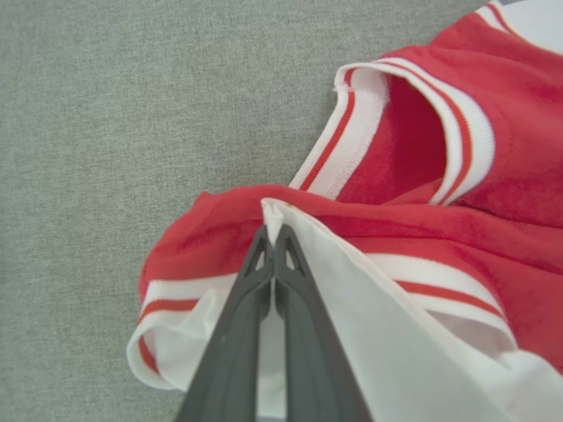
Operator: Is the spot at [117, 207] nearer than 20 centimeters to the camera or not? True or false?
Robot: True
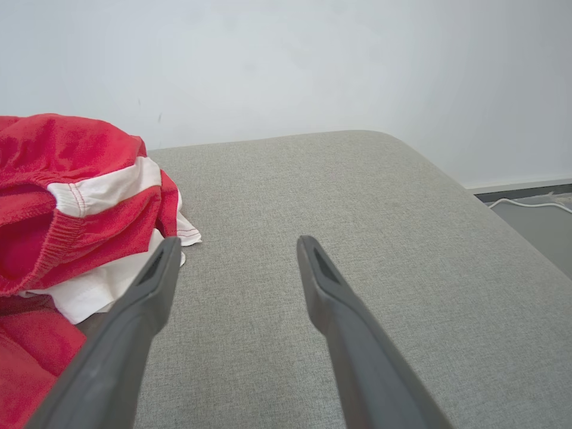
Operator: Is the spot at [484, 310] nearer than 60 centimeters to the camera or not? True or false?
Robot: True
